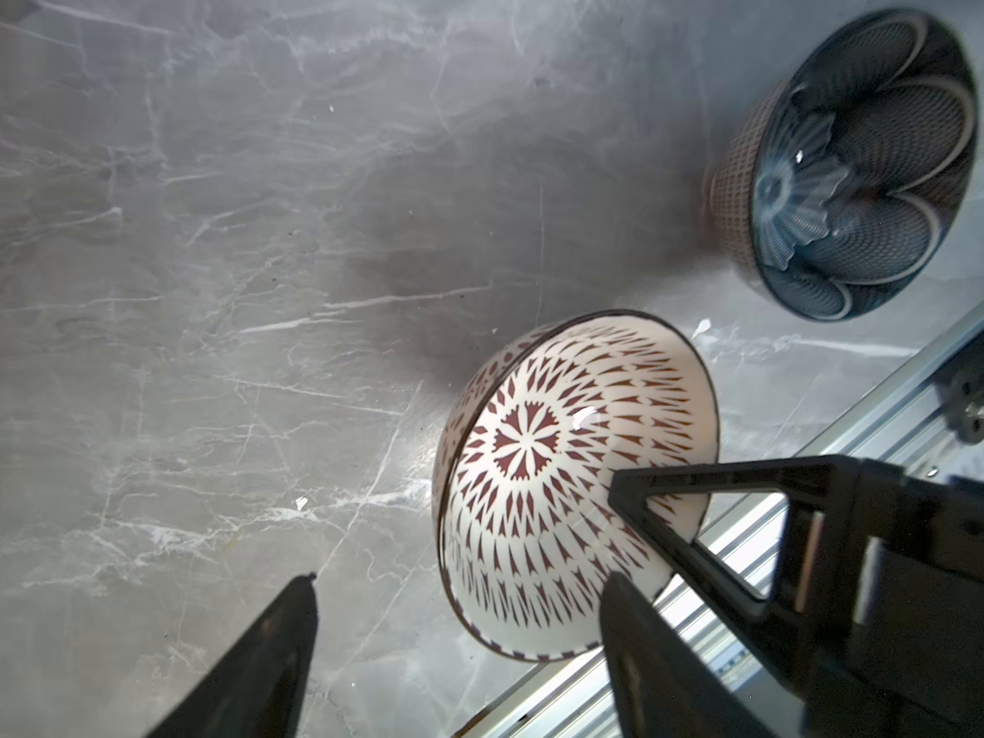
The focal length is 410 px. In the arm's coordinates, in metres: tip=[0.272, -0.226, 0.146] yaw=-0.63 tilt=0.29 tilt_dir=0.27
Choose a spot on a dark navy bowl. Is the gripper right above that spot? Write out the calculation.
Dark navy bowl: at (853, 167)
Where the gripper would land: (439, 496)
Gap right in the image ≈ 0.223 m
Gap up in the image ≈ 0.110 m
Image right, in the arm's axes = (cos(yaw), sin(yaw)) = (cos(-0.63), sin(-0.63)) = (0.808, -0.589)
Image up, in the arm's axes = (-sin(yaw), cos(yaw)) = (0.589, 0.808)
Move = gap right × image right + gap up × image up = 0.223 × (0.808, -0.589) + 0.110 × (0.589, 0.808) = (0.245, -0.042) m
Goal = tip + move = (0.272, -0.226) + (0.245, -0.042) = (0.517, -0.268) m
Distance to move = √(0.245² + (-0.042)²) = 0.249 m
Lined up (within 0.02 m)? 0.249 ≥ 0.02, so no
